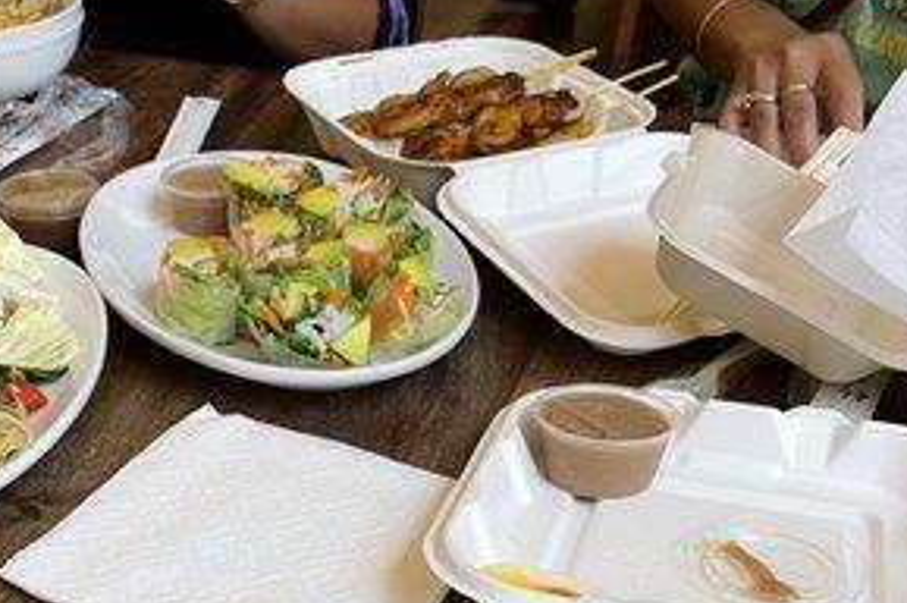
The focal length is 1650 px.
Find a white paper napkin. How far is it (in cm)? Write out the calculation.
Position in the image: (246, 551)
Opposite edges: (17, 554), (418, 554)
Size in pixels = 418 - 17 = 401 px
Actual size: about 16.8 cm
Depth = focal length * actual size / size in pixels = 1650 * 16.8 / 401 = 69.1 cm
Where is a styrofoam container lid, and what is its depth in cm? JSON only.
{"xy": [795, 513], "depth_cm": 71.7}
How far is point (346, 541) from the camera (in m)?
0.694
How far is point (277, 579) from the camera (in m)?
0.676
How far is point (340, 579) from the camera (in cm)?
67.5
